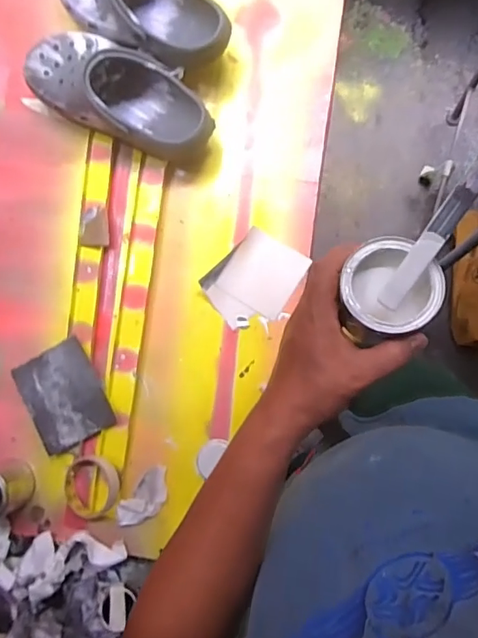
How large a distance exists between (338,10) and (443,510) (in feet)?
2.307

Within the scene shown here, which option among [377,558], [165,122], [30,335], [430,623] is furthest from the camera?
[30,335]

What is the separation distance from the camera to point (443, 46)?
1.568 meters

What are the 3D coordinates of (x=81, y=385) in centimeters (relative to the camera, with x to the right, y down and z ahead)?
(-22.9, 9.7, 74.9)

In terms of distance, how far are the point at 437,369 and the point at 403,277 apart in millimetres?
1124

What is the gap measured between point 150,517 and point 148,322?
276 mm

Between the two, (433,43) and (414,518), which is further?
(433,43)

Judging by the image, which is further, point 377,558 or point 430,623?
point 377,558

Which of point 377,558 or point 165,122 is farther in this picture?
point 165,122

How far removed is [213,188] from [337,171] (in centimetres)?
90.4

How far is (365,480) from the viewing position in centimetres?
40.2

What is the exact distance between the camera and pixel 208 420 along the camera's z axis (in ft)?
2.432

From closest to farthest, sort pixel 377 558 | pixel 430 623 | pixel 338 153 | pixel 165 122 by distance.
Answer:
pixel 430 623
pixel 377 558
pixel 165 122
pixel 338 153

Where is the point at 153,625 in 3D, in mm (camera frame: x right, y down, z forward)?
(-66, 237, 398)

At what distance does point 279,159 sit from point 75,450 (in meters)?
0.516

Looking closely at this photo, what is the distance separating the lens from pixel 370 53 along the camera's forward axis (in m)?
1.574

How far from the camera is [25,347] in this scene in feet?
2.563

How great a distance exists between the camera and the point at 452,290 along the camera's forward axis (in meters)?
1.351

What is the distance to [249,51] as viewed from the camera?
2.482 ft

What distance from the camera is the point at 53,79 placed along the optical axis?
716 millimetres

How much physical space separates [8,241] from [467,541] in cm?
73.8

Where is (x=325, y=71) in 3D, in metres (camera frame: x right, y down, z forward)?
(0.127, -0.364, 0.739)

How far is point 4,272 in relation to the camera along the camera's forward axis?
0.791m
